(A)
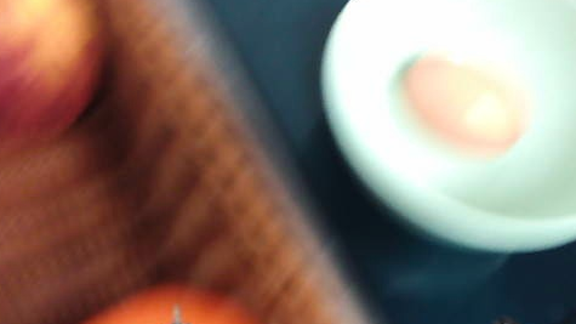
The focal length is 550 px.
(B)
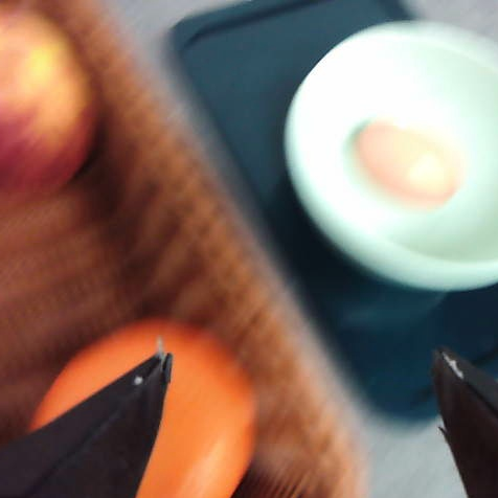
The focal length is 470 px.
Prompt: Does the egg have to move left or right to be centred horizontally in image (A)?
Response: Left

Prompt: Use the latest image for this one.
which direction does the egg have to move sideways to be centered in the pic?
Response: Left

